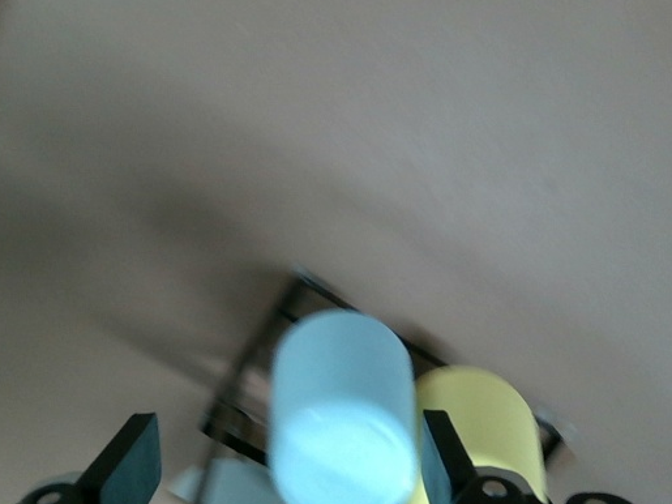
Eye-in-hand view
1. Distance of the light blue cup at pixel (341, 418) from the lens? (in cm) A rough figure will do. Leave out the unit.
19
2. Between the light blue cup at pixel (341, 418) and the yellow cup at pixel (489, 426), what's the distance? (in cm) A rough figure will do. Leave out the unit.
9
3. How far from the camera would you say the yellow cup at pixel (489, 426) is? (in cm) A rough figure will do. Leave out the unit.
24
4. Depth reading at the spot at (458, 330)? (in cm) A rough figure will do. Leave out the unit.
36
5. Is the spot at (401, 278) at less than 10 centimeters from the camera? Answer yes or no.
No.
